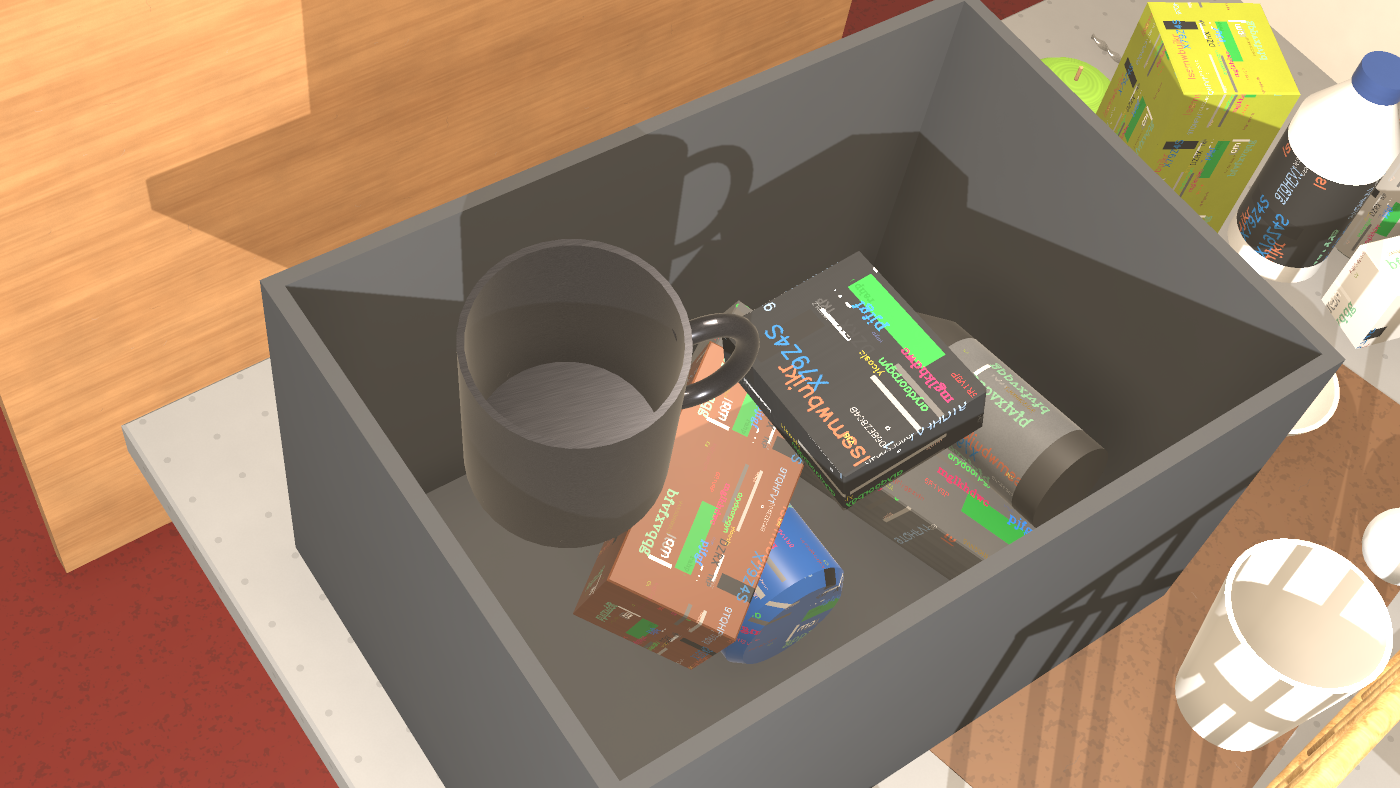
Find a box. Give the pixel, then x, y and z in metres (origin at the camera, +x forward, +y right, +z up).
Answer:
(698, 531), at (0.738, -0.001, -0.061)

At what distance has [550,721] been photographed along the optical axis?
0.588 m

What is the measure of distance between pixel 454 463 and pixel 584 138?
669 mm

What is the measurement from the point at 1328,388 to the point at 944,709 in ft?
1.151

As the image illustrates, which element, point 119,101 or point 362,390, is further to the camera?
point 119,101

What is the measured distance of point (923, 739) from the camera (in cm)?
80.6

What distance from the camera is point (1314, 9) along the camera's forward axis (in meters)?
1.266

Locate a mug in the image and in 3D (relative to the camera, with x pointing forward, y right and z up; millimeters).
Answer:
(579,379), at (752, -54, 7)

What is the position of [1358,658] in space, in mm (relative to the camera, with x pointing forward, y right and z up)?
(811, 319, -128)

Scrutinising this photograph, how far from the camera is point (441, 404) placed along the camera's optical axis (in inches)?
32.17

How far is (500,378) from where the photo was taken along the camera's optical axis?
74.0cm

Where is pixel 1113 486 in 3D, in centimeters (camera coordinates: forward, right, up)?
(67.1, 16.6, -3.7)

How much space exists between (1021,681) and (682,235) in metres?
0.282

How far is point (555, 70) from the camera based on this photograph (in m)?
1.386

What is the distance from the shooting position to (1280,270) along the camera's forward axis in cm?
103.9

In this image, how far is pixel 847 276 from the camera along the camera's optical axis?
75.4 centimetres

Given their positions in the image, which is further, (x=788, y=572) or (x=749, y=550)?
(x=788, y=572)

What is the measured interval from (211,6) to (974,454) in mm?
598

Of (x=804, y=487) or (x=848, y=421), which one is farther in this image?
(x=804, y=487)
